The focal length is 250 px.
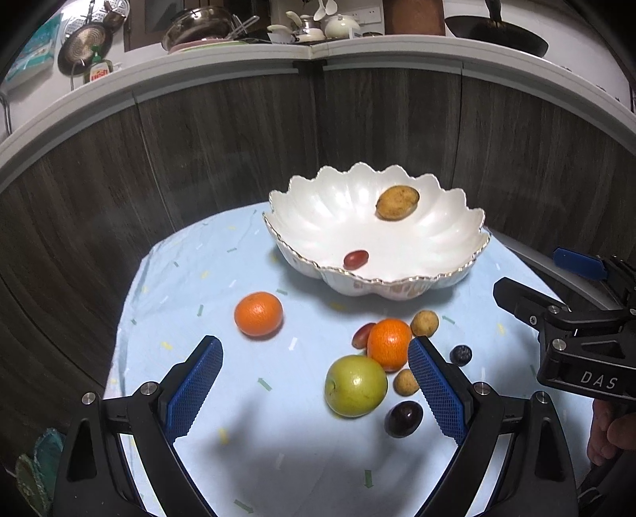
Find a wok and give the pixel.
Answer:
[496, 35]

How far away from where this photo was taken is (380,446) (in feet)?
0.475

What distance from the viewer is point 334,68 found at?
44.7cm

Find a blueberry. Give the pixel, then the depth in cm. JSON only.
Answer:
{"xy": [461, 354], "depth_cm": 18.5}

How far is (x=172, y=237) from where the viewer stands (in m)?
0.388

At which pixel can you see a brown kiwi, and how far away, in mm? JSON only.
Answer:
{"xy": [397, 203], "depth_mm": 342}

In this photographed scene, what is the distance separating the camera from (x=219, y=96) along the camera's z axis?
1.221 feet

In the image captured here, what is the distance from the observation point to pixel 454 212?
31.1cm

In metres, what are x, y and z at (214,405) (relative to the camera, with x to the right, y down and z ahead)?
(-0.088, 0.118, 0.175)

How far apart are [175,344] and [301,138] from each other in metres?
0.574

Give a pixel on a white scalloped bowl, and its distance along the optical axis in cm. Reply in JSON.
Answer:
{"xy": [318, 207], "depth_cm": 37.5}

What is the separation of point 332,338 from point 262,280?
0.379ft

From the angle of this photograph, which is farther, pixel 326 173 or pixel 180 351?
pixel 326 173

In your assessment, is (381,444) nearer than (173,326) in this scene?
Yes

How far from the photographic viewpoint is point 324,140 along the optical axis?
610 millimetres

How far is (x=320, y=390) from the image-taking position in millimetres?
188

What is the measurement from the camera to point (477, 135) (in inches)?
13.34

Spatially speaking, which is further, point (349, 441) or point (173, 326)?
point (173, 326)

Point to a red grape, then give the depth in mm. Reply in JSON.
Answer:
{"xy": [355, 259], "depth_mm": 280}

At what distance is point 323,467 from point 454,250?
0.284 metres

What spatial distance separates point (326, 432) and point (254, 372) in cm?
8.4

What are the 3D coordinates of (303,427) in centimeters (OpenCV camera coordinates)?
(-1.0, 12.3, 16.3)

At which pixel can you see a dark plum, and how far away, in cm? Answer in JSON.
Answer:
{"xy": [404, 418], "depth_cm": 14.3}
